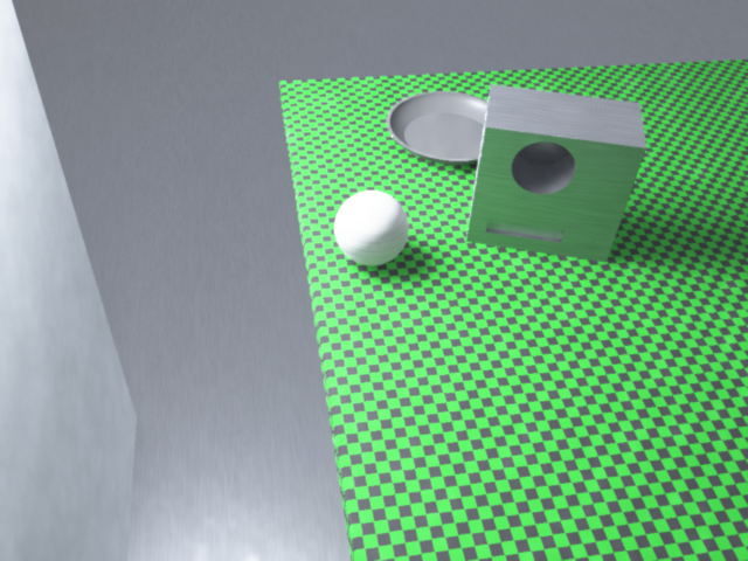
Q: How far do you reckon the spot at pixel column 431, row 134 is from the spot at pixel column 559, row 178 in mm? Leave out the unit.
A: 213
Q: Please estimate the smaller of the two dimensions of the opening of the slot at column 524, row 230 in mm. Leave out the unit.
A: 16
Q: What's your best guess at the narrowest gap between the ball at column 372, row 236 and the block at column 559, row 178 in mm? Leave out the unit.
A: 61
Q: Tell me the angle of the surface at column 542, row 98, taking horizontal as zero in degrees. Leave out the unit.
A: 0
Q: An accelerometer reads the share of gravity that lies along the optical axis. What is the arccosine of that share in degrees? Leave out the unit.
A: 46
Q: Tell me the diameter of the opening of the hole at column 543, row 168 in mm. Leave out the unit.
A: 54
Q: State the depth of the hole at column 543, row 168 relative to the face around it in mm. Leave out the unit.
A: 45
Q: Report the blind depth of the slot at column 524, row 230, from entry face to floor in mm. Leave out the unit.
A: 4
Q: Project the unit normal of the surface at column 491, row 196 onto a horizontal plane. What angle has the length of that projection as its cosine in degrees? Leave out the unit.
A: 0
